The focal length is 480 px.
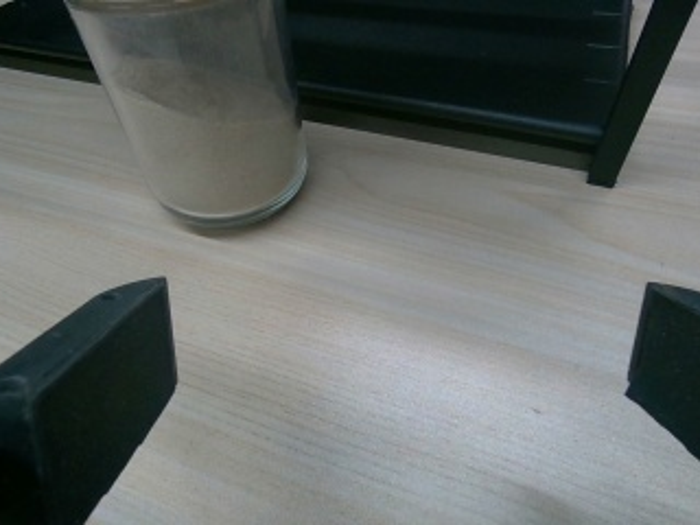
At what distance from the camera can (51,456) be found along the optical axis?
5.9 cm

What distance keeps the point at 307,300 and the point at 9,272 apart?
0.507ft

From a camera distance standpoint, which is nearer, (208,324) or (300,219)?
(208,324)

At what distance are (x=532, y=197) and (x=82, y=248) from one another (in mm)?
244

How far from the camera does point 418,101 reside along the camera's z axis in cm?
29.5

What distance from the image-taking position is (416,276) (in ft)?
0.739

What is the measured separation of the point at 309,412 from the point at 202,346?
2.25 inches

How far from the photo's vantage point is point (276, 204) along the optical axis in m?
0.250

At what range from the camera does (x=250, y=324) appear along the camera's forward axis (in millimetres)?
210

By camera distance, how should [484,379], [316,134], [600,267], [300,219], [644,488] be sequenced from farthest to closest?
1. [316,134]
2. [300,219]
3. [600,267]
4. [484,379]
5. [644,488]

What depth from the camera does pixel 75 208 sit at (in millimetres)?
276

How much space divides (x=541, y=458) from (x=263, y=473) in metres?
0.096

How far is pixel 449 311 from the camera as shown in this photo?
21.0 centimetres

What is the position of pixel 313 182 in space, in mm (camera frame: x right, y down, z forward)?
(-21, -47, 281)

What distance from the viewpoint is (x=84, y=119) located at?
1.149 feet

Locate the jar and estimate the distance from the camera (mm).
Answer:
(195, 108), 200 mm

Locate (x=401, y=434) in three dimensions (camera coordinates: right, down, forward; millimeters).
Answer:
(19, 62, 172)

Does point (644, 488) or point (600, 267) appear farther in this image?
point (600, 267)
